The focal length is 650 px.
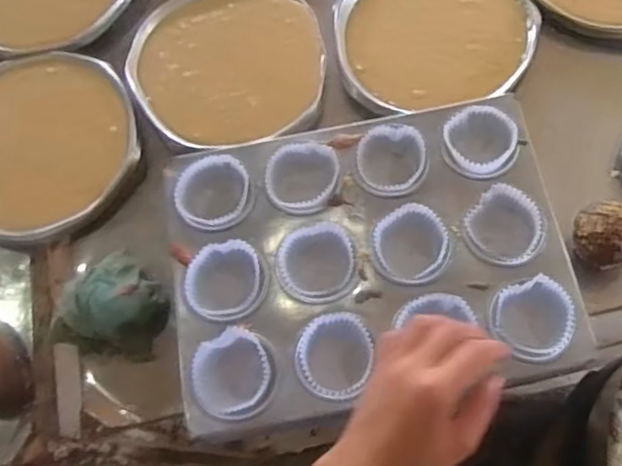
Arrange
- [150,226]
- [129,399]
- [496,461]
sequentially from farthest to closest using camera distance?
1. [496,461]
2. [150,226]
3. [129,399]

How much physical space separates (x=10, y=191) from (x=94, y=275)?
0.14 metres

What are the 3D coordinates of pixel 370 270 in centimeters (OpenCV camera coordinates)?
(5.2, 3.3, 55.4)

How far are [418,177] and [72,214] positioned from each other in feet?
1.07

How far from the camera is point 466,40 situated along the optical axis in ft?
2.18

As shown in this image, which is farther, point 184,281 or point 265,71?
point 265,71

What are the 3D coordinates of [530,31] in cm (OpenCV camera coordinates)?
(22.5, -20.5, 65.5)

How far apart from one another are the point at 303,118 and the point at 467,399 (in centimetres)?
34.8

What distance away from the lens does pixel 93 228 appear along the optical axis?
64.9 cm

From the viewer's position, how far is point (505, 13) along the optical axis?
2.177 ft

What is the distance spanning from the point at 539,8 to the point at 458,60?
104mm

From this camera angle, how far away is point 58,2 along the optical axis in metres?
0.75

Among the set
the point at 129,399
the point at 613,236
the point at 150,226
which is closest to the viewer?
the point at 613,236

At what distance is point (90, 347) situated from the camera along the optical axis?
59.7 cm

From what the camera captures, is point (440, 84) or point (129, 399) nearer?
point (129, 399)

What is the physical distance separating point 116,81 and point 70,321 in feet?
0.82

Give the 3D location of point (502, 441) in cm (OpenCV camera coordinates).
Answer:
(40.6, 44.4, 131.4)

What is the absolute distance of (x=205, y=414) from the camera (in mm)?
517

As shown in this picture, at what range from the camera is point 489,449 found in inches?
52.02

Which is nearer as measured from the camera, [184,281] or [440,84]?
[184,281]

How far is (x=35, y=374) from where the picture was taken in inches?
24.00

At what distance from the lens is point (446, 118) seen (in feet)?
1.97

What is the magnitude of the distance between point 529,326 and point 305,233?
0.21 m
